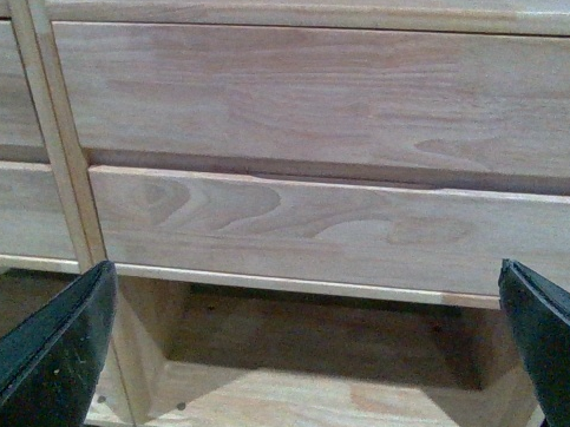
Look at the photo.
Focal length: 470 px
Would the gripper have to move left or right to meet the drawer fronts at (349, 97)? Right
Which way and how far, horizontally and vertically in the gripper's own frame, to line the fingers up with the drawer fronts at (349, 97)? Right by 65 mm, down by 83 mm
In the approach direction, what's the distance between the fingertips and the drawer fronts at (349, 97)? Roughly 325 mm
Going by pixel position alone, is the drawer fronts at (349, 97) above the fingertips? Yes
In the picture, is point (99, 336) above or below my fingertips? Below
